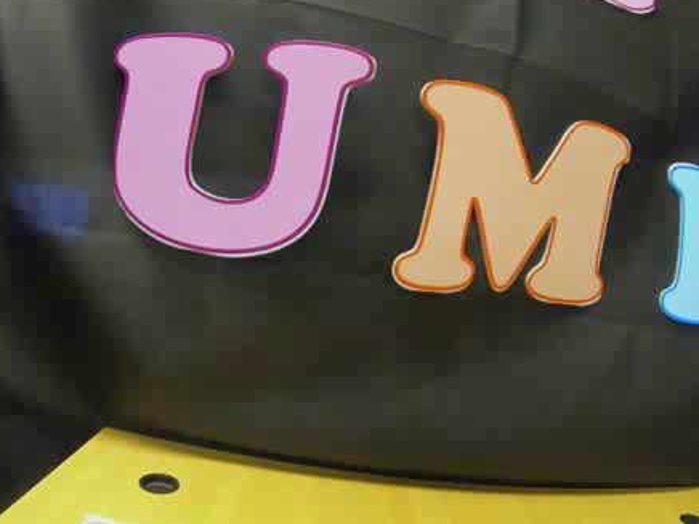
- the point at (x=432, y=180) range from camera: 54.0cm.
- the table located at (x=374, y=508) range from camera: 55.8cm.
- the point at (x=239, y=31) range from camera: 51.2cm.
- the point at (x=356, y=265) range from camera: 55.8cm.
